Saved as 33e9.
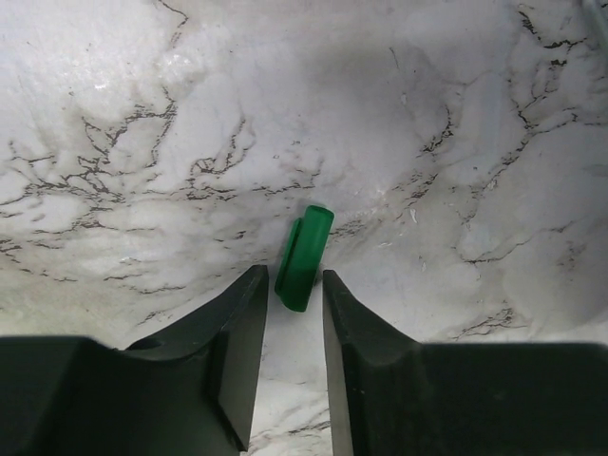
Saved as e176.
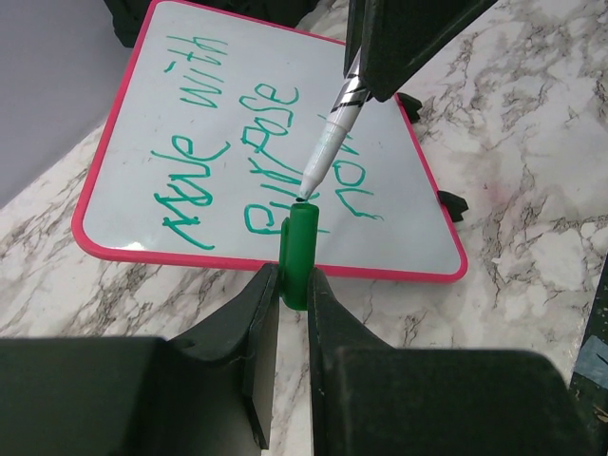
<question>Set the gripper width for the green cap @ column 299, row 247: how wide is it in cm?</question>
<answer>About 1.4 cm.</answer>
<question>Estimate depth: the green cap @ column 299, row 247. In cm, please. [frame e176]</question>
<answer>About 14.0 cm.</answer>
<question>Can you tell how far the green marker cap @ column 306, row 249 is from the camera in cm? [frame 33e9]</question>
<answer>About 14.5 cm.</answer>
